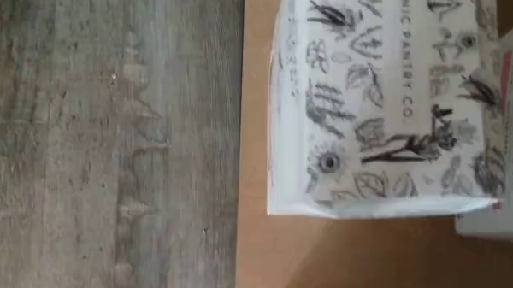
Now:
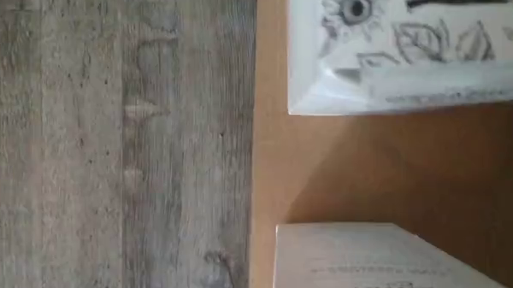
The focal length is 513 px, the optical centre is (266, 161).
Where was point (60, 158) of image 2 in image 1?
[57, 254]
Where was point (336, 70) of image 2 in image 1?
[317, 201]
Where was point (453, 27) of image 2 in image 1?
[391, 176]
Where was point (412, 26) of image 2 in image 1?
[365, 175]
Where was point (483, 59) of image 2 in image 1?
[410, 196]
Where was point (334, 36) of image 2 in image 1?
[315, 179]
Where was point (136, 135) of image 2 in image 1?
[128, 232]
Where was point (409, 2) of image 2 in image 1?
[362, 160]
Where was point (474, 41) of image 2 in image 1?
[404, 184]
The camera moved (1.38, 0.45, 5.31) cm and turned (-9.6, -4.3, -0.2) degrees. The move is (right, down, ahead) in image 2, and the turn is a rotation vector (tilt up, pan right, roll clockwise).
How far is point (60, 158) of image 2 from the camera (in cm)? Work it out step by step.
In image 1: (57, 254)
Lens distortion: small
Without the rotation = (57, 254) rotated by (9.6, 4.3, 0.2) degrees = (103, 165)
Disparity in x = 103 − 60 = 43 px
Pixels from centre = 103 − 266 = -163 px
Depth = (focal length × move right − pixels from centre × move ahead) / disparity = (513 × 1.38 − (-163) × 5.31) / 43 = (707.94 − (-865.53)) / 43 = 1573.47 / 43 = 36.6 cm
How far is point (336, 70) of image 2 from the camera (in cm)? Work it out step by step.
In image 1: (317, 201)
Lens distortion: small
Without the rotation = (317, 201) rotated by (9.6, 4.3, 0.2) degrees = (356, 115)
Disparity in y = 115 − 70 = 45 px
Pixels from centre = 115 − 161 = -46 px
Depth = (focal length × move down − pixels from centre × move ahead) / disparity = (513 × 0.45 − (-46) × 5.31) / 45 = (230.85 − (-244.26)) / 45 = 475.11 / 45 = 10.6 cm
